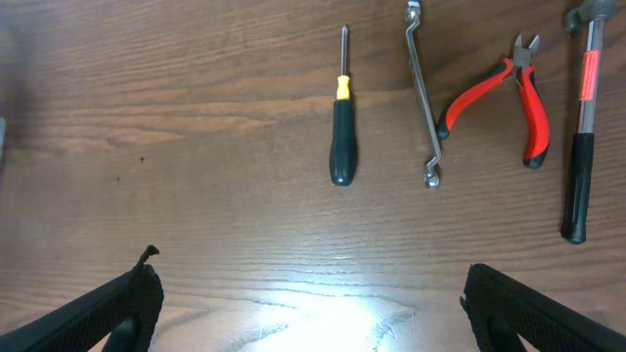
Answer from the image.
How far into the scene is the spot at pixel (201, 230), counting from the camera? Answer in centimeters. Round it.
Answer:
32
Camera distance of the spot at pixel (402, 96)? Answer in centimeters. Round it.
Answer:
28
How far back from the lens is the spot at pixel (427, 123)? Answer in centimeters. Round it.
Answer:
27
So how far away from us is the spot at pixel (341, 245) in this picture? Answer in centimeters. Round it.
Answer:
29
